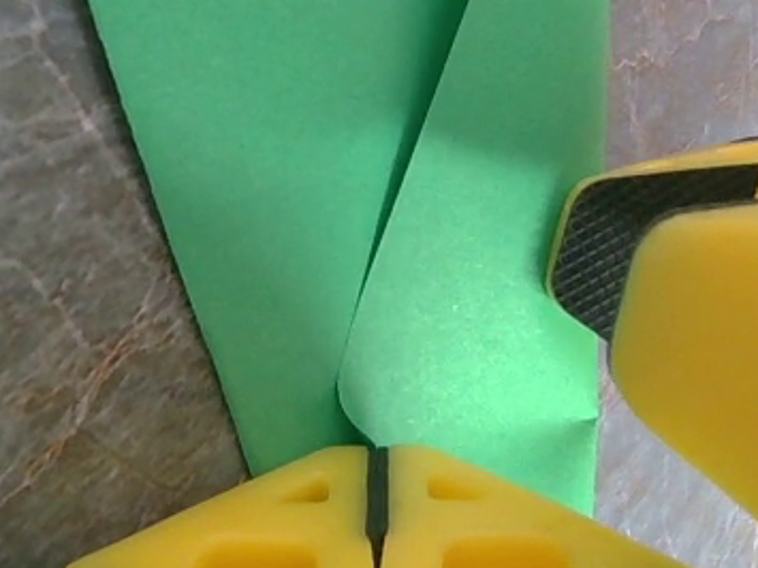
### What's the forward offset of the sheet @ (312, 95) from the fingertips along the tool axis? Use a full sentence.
The gripper's remaining advance to be level with the sheet @ (312, 95) is 0.006 meters.

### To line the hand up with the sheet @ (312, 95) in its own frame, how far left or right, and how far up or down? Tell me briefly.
Move 0.006 meters left and 0.044 meters up.

